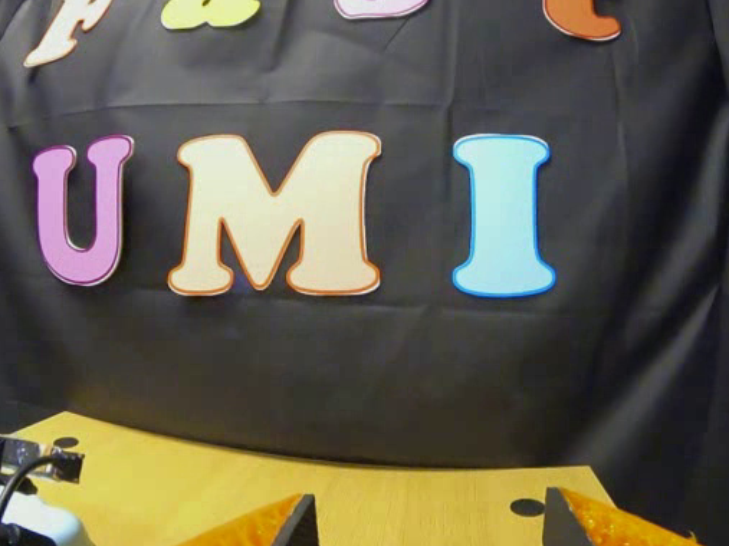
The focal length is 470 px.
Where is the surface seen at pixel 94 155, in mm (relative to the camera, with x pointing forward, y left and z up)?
(785, 550, 268)

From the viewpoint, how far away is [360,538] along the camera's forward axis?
0.543 m

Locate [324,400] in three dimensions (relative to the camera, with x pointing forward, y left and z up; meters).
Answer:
(0.778, 0.075, -0.251)

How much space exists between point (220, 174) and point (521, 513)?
0.813 meters

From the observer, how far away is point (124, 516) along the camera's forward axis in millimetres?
535

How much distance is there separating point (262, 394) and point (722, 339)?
2.950ft

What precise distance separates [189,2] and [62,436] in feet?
3.536

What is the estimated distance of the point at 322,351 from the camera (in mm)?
776

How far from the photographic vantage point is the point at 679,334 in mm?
745

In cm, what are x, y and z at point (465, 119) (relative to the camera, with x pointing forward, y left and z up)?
(77.4, -17.3, 31.5)

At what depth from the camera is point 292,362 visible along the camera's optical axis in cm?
78.2

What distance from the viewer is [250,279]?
78.4cm

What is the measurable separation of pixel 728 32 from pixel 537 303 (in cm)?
86.6

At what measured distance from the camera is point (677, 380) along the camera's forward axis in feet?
2.413

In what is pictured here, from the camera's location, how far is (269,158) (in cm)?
78.7

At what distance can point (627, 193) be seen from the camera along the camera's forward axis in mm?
723

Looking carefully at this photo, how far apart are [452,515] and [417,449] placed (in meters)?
0.180

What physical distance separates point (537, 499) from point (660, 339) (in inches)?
16.56
